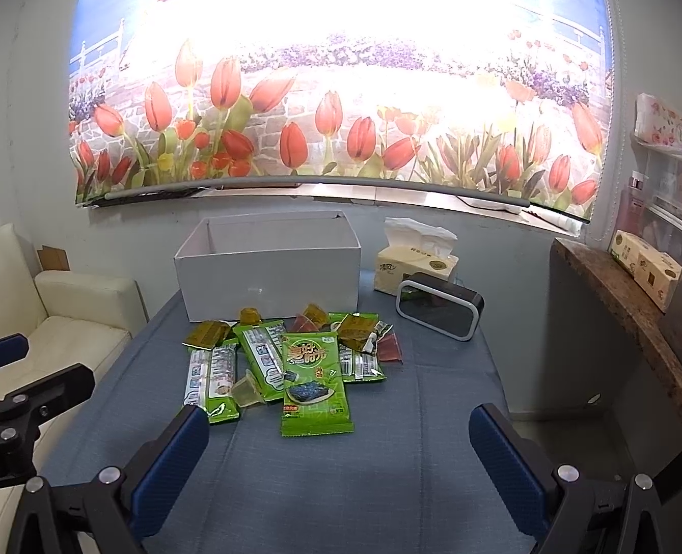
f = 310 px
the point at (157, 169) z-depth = 65.9 centimetres
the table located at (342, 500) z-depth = 23.7 centimetres
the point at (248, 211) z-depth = 74.2 centimetres
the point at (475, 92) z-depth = 52.1 centimetres
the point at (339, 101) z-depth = 57.0 centimetres
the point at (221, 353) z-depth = 39.4 centimetres
